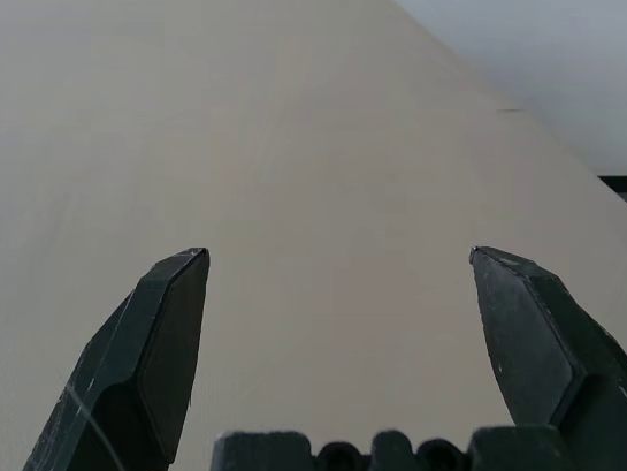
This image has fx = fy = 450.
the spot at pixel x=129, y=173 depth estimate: 33 cm.
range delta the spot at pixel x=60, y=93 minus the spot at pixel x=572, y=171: 7 cm.
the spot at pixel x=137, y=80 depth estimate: 47 cm.
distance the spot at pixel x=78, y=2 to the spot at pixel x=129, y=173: 58 cm.
